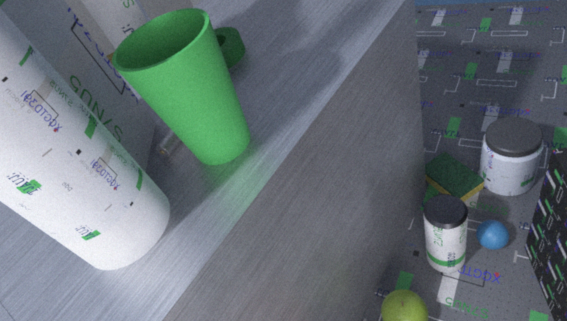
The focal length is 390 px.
The segment joining the cup at (186, 83) and the sponge at (452, 177) has a length of 53.2 cm.
Relative to the camera, the jar at (511, 155) sits at a depth of 56.1 cm.
Given the cup at (186, 83) and the sponge at (452, 177), the farther one from the lens is the sponge.
The estimated distance from the can at (445, 232) to the jar at (511, 155) is 17.0 cm.
The distance of point (203, 177) from point (386, 138) is about 24.0 cm.
From where the picture was taken, the can at (445, 232) is about 49.2 cm away.
The camera is separated from point (203, 177) by 32.2 cm.
The distance from the camera to point (419, 96) minus the distance to point (48, 253) comes out to 19.8 cm.
